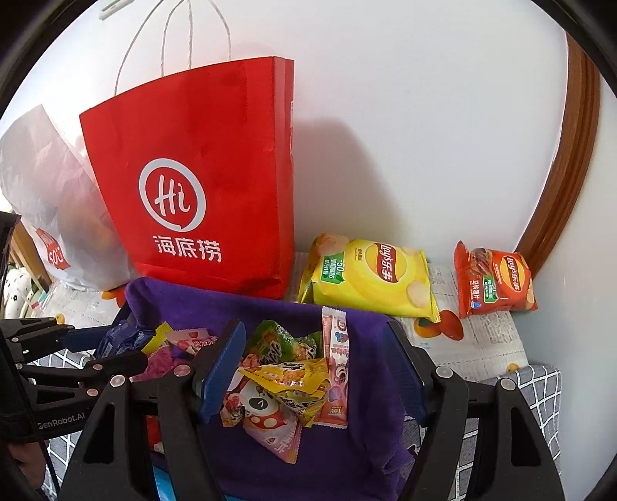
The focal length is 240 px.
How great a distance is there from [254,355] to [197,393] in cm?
14.4

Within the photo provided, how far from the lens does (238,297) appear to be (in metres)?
0.26

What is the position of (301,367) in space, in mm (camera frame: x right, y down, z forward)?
(-9, 80, 168)

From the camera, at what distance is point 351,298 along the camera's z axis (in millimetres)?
274

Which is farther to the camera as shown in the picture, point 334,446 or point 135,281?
point 135,281

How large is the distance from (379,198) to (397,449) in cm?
31.3

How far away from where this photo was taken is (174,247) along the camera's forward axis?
0.788ft

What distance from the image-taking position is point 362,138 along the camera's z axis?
0.28 m

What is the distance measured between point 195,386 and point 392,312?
0.828 ft

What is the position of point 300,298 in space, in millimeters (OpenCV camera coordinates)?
(-15, 43, 281)

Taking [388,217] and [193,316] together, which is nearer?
[193,316]

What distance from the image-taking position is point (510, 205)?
12.19 inches

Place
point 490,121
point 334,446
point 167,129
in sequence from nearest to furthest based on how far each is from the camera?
point 167,129, point 334,446, point 490,121

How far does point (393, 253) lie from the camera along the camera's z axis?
0.32m

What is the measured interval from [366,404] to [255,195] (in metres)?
0.22

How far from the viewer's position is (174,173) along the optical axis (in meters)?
0.18

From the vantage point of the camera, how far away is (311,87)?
0.767 feet
